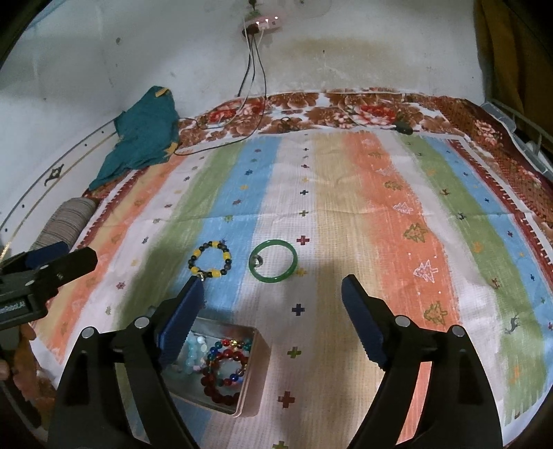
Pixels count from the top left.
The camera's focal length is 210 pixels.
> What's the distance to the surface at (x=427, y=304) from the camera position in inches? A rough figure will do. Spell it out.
eight inches
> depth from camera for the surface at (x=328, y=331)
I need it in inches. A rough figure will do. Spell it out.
nine inches
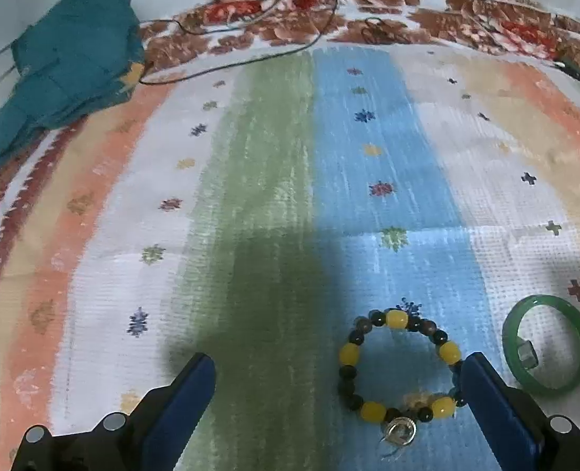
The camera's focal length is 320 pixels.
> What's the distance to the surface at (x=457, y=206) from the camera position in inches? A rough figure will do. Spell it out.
nine inches
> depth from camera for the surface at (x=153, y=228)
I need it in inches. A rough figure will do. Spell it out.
eleven inches
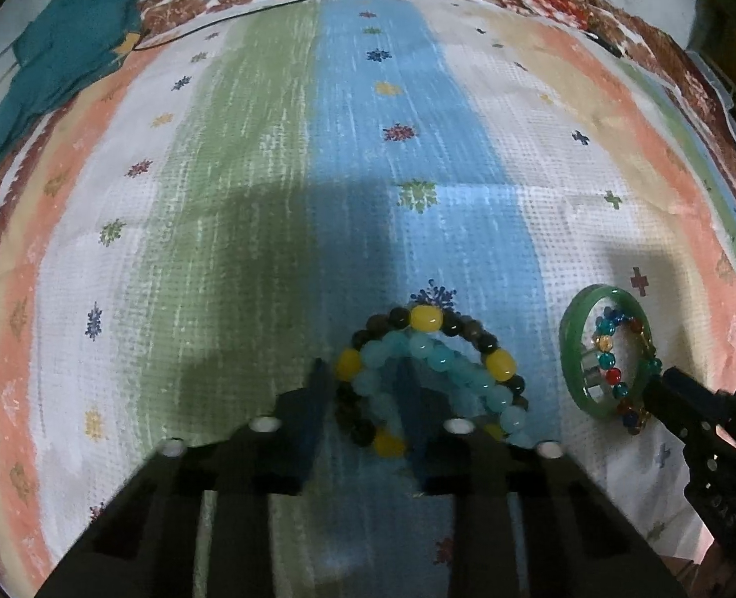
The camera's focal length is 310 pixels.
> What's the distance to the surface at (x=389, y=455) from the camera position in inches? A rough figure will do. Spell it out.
four inches
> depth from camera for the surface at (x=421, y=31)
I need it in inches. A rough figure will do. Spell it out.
nine inches
